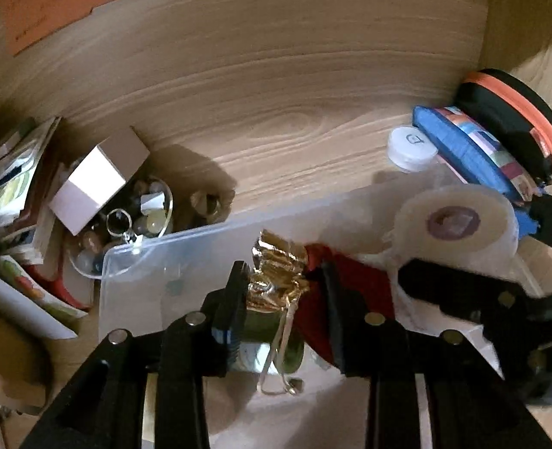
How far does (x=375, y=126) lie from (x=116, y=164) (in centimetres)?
27.4

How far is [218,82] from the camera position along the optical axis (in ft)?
0.642

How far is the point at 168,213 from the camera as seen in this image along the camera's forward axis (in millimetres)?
197

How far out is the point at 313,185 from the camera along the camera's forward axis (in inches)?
11.35

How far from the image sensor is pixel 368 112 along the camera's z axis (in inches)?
10.49

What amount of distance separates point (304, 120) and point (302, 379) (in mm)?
232

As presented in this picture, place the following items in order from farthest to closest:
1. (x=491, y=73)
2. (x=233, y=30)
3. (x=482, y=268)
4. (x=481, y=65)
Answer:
(x=481, y=65) > (x=491, y=73) > (x=233, y=30) > (x=482, y=268)

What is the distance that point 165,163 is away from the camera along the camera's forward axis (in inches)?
9.27

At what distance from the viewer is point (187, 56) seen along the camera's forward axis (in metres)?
0.170

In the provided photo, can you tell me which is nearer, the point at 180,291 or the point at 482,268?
the point at 482,268

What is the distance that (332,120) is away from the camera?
26.1cm

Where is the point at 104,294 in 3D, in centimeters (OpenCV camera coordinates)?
(-10.5, 4.6, 13.4)

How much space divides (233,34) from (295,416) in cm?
28.6

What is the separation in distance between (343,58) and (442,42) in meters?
0.145

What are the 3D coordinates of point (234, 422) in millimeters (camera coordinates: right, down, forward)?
(-30, 139, 144)

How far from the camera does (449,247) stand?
98 millimetres

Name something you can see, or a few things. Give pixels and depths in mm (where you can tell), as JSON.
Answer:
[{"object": "pink box", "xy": [99, 178], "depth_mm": 148}, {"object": "clear plastic bin", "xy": [150, 268]}, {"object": "red drawstring pouch", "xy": [353, 285]}]

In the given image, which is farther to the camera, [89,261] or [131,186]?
[131,186]
